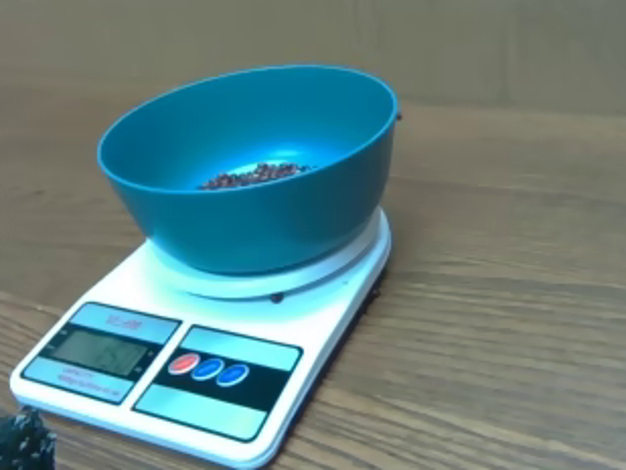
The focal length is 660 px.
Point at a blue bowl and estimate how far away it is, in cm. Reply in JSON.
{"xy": [302, 114], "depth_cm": 44.9}
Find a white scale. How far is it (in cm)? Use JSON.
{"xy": [185, 353], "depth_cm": 33.6}
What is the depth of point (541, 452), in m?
0.290
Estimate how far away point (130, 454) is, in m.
0.309
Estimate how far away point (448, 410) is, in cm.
31.5
